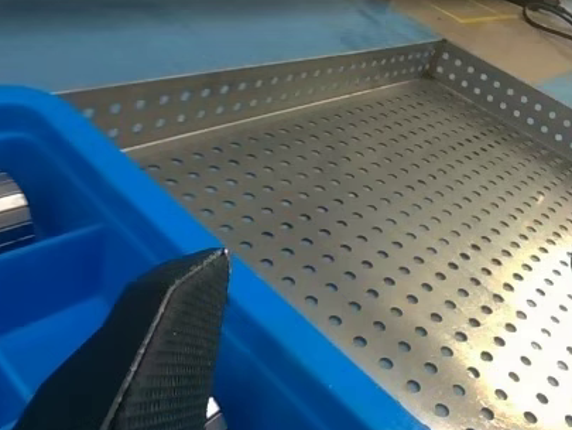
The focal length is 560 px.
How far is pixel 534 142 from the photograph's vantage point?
1.587 ft

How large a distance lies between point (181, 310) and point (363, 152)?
312mm

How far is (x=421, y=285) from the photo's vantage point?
0.279 m

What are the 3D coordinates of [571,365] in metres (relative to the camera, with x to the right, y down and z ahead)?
(0.141, 0.075, 0.260)

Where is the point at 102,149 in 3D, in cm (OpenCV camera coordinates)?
(-6.6, -2.4, 20.9)

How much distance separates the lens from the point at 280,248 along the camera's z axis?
277mm

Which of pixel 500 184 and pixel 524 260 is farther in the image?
pixel 500 184

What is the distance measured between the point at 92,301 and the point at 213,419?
0.263ft

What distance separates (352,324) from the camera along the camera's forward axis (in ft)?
0.802

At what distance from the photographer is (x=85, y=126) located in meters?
0.217

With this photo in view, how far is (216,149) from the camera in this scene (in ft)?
1.109

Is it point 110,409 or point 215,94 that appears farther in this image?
point 215,94

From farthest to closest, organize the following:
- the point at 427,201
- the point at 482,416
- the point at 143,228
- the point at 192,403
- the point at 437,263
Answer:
the point at 427,201, the point at 437,263, the point at 482,416, the point at 143,228, the point at 192,403

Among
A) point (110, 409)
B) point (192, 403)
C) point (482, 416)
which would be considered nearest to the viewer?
point (110, 409)

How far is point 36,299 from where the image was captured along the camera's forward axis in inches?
7.70

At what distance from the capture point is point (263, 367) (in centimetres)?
16.4

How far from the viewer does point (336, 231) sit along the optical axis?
29.9 cm

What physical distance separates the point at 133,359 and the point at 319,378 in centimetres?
9.1

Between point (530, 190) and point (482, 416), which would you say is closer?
point (482, 416)

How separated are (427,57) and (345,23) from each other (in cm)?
11.9

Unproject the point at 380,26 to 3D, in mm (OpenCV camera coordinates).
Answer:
(110, -219, 635)

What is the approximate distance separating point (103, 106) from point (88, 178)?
0.320ft

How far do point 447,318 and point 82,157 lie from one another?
176 mm
